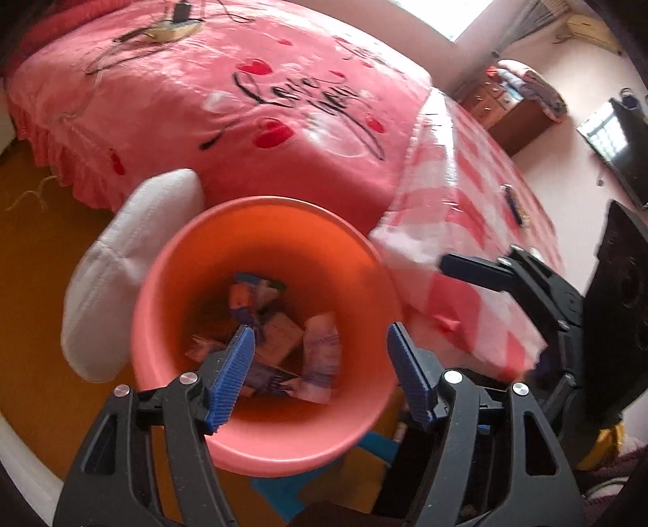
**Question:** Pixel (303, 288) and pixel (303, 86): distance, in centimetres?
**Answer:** Approximately 37.4 cm.

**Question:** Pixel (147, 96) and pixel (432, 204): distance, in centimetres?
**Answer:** Approximately 42.8 cm.

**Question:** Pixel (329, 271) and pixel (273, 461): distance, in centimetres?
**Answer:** Approximately 20.2 cm.

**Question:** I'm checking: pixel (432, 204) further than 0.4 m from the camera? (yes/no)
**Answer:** no

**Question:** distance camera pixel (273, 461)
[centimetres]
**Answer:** The depth is 11.8 cm.

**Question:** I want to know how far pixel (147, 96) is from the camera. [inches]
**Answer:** Maybe 9.6 in.

